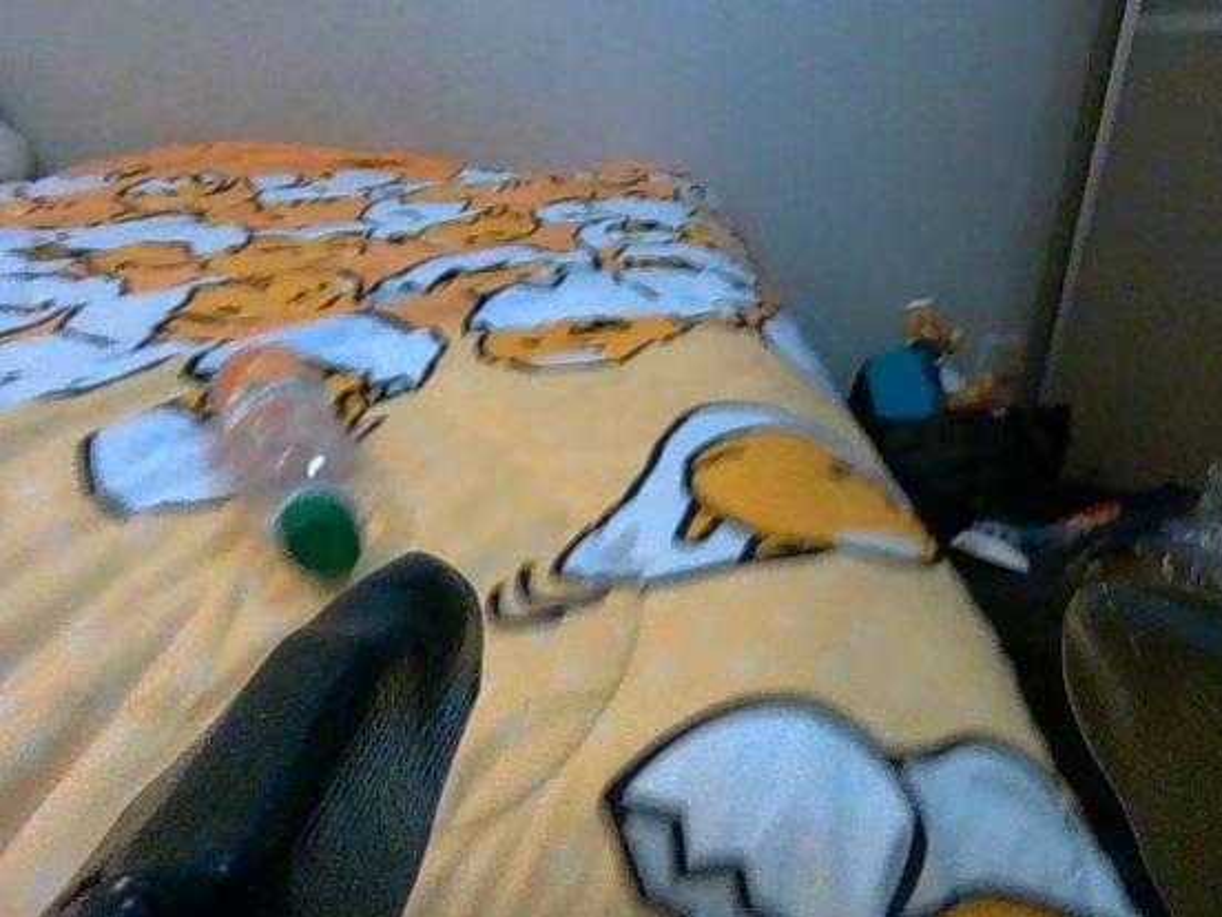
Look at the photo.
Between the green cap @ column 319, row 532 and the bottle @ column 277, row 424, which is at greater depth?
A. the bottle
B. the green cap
A
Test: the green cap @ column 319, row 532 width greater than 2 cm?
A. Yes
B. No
A
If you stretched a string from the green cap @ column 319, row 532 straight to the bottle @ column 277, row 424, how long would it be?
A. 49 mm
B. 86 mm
B
